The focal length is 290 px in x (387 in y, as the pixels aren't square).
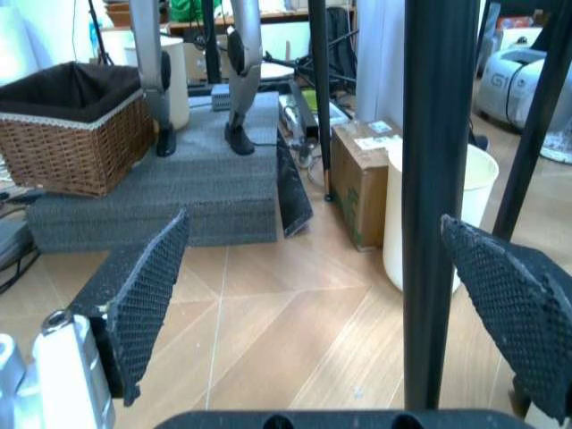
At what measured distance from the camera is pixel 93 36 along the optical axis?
87.84 inches

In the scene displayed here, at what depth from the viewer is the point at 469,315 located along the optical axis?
69.0 centimetres

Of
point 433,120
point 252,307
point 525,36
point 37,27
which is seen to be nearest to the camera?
point 433,120

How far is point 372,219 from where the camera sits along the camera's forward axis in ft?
2.748

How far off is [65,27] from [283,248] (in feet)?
8.150

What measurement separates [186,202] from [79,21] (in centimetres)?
219.2

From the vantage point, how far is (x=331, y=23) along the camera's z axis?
2.030 metres

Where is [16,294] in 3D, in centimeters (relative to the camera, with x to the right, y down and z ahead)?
(-75.2, 16.5, 80.1)

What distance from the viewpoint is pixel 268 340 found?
66.9cm

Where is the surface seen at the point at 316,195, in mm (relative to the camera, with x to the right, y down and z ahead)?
(126, -60, 1118)

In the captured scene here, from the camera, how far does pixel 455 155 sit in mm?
226

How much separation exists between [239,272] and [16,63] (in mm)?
2354

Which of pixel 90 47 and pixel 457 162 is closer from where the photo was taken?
pixel 457 162

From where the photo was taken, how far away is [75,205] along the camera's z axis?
34.99 inches

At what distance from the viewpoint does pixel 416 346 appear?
0.987 feet

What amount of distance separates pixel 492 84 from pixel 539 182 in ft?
2.021

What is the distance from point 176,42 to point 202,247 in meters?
0.728

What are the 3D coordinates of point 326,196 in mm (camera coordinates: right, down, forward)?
(161, -57, 1099)

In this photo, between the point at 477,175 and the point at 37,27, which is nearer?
the point at 477,175

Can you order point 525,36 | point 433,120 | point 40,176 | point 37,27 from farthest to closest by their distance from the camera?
1. point 37,27
2. point 525,36
3. point 40,176
4. point 433,120

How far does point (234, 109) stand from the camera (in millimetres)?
1048

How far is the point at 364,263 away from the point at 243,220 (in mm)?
372

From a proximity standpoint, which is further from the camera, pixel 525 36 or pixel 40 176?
pixel 525 36
